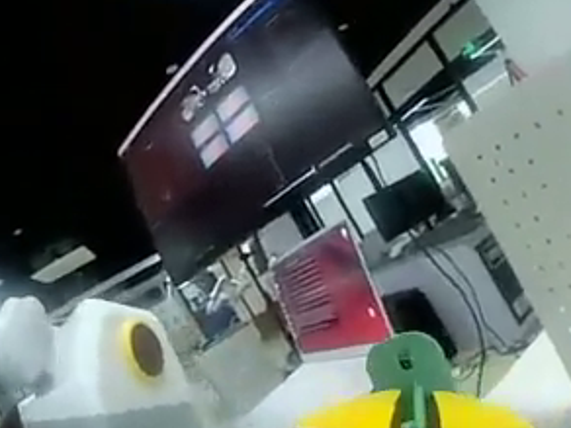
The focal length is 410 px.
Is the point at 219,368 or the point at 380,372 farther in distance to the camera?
the point at 219,368

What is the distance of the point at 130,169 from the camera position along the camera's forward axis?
93.7cm

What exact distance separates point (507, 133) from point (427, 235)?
8.584 feet

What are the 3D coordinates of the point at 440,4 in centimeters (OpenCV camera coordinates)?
(138.4, -203.3, 341.2)

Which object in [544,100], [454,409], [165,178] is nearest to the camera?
[454,409]

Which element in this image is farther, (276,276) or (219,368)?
(219,368)

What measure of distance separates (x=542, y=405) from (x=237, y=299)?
4592 mm

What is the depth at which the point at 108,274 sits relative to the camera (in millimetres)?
6068

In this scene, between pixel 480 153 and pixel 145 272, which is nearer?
pixel 480 153

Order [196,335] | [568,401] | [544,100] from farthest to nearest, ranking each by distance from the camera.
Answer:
1. [196,335]
2. [568,401]
3. [544,100]

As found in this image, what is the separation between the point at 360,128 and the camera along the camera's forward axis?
1.924 feet

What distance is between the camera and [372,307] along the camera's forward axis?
678mm

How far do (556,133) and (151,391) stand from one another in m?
0.33

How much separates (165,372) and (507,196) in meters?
0.33

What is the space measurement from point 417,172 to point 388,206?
1.416 feet

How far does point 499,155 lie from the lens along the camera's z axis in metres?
0.34

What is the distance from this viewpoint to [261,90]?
2.222ft

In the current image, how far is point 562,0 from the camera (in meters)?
1.98

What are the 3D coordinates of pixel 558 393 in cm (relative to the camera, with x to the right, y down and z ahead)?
(34.3, 25.1, 42.5)

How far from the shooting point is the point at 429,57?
3992 mm

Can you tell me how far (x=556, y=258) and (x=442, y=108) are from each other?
4.27 m

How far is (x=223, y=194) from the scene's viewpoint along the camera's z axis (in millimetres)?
773

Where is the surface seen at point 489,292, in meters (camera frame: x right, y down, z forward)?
(1.238, 0.502, 2.302)
